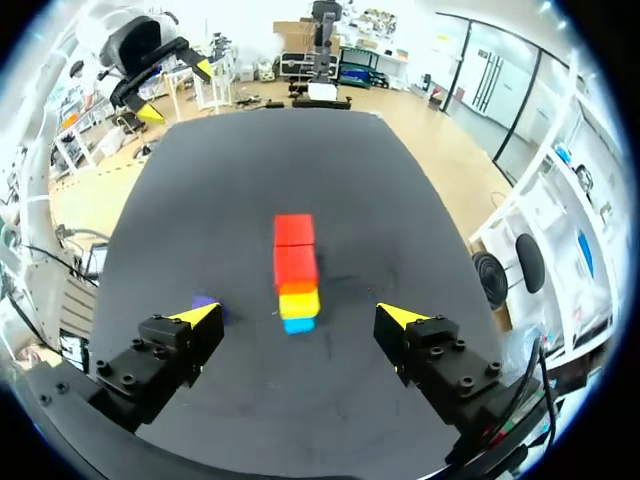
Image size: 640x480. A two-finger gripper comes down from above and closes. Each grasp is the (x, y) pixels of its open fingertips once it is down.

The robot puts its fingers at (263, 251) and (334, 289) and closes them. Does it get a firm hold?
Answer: Yes

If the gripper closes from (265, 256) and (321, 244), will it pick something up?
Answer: Yes

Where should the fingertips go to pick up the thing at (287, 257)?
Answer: [[265, 272], [324, 270]]

